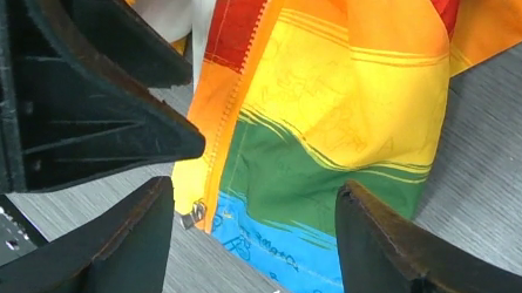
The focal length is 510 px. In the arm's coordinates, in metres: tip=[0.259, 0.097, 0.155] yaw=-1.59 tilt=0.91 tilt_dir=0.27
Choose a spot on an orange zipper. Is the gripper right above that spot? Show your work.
Orange zipper: pixel (203, 206)
Going straight down, the gripper lands at: (322, 163)
Offset right in the image ≈ -0.084 m
Offset up in the image ≈ -0.033 m
Image right, in the arm's axes = (cos(yaw), sin(yaw)) = (cos(-1.59), sin(-1.59)) = (-0.019, -1.000)
Image up, in the arm's axes = (-sin(yaw), cos(yaw)) = (1.000, -0.019)
Move = offset right * image right + offset up * image up = -0.084 * (-0.019, -1.000) + (-0.033) * (1.000, -0.019) = (-0.031, 0.085) m
Target = tip + move = (0.259, 0.097) + (-0.031, 0.085) = (0.228, 0.182) m
Length of the move = sqrt((-0.031)^2 + 0.085^2) = 0.090 m
Lined up (within 0.02 m)? 0.090 >= 0.02, so no
